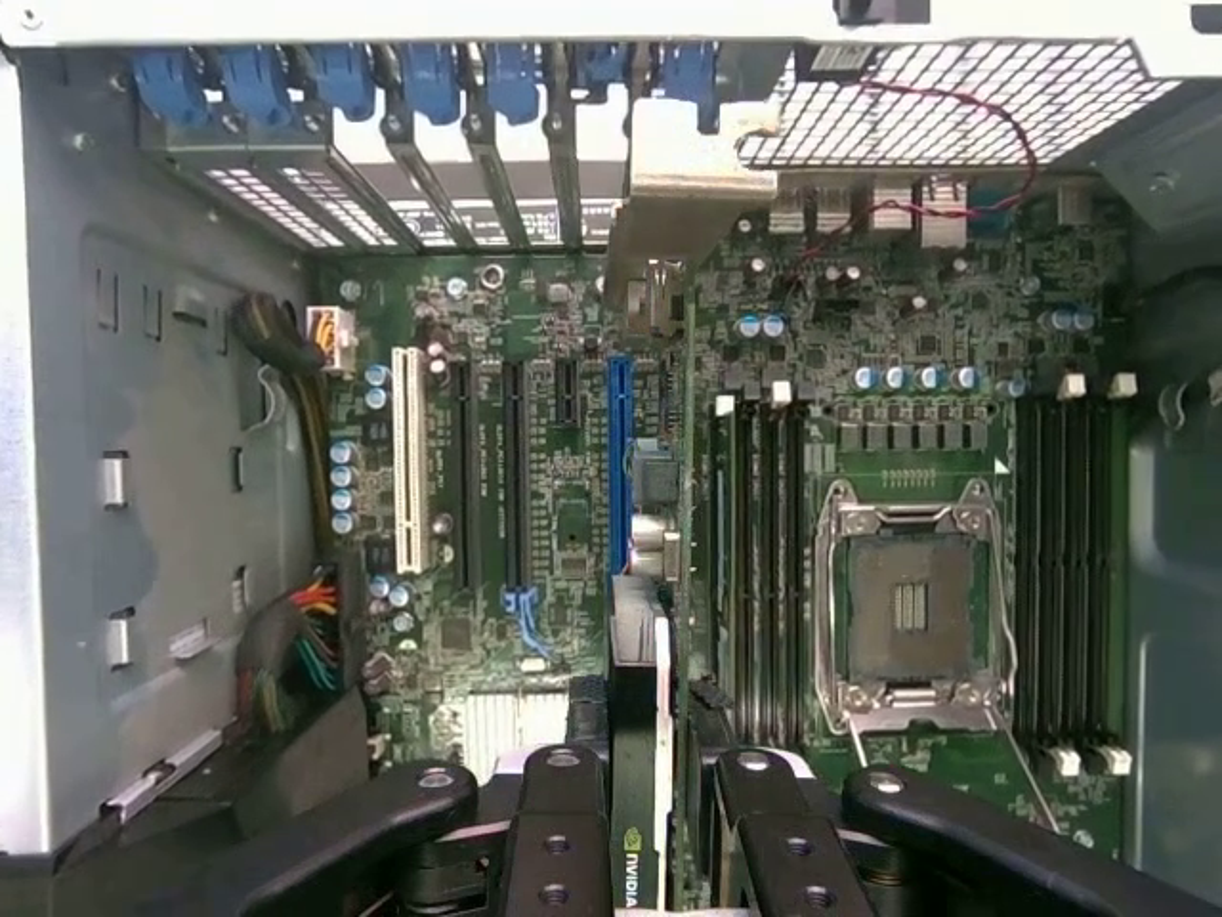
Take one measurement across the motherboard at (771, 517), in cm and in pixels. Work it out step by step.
True size ≈ 31.5 cm
Edge pixels: (333, 509), (1123, 525)
Apparent size = √((1123 − 333)² + (525 − 509)²) = 790 px
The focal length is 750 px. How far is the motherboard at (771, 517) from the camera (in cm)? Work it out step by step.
Depth = focal length × true size / apparent size = 750 × 31.5 / 790 = 29.9 cm
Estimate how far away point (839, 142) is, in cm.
24.0
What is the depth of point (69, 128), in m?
0.164
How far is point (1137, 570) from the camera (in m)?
0.302
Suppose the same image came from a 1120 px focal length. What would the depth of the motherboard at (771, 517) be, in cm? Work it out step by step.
Depth = focal length × true size / apparent size = 1120 × 31.5 / 790 = 44.7 cm
